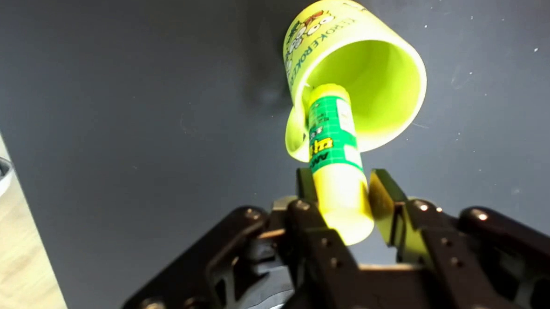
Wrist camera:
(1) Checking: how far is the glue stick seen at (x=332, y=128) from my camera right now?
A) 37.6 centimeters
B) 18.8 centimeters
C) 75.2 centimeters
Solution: B) 18.8 centimeters
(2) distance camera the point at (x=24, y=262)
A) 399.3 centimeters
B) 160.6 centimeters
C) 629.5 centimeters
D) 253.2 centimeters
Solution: B) 160.6 centimeters
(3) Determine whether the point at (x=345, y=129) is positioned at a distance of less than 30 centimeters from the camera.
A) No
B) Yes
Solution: B) Yes
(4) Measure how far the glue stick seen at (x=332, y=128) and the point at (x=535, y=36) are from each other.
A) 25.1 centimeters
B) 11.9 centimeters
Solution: A) 25.1 centimeters
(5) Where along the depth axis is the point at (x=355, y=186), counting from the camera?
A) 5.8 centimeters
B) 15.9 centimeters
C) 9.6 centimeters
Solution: B) 15.9 centimeters
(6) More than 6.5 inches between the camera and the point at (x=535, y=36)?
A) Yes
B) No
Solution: A) Yes
